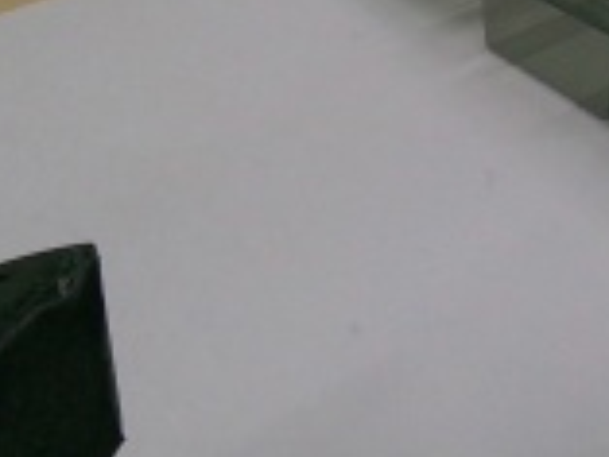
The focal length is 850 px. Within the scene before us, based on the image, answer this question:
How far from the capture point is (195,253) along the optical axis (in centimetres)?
23.4

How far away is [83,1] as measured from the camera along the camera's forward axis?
35.9 centimetres

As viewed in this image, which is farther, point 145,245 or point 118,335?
point 145,245

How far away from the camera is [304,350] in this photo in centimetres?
20.1

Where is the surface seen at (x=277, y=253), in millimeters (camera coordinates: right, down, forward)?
(-6, 7, 228)

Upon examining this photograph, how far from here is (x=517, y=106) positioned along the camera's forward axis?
0.846 feet

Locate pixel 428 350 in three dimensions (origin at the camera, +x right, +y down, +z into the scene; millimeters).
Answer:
(29, 28, 193)

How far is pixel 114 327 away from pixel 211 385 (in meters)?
0.035

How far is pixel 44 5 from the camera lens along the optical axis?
36.0 cm

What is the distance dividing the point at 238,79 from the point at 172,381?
128mm

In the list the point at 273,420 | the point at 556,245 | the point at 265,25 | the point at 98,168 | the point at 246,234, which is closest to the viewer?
the point at 273,420

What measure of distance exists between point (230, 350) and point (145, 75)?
0.136 metres

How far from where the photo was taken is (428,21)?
12.02 inches

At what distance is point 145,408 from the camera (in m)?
0.197

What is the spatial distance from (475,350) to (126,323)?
8.7cm

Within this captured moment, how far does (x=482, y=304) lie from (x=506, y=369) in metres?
0.021

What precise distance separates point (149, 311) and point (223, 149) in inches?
2.62

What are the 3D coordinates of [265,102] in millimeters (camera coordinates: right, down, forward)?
(-11, -41, 283)

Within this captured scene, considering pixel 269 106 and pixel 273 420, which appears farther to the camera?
pixel 269 106

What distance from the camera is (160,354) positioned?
20.8cm

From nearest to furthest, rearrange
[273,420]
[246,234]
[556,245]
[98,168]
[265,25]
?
[273,420] → [556,245] → [246,234] → [98,168] → [265,25]

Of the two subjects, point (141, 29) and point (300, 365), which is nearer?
point (300, 365)

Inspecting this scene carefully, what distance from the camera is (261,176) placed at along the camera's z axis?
0.254 metres
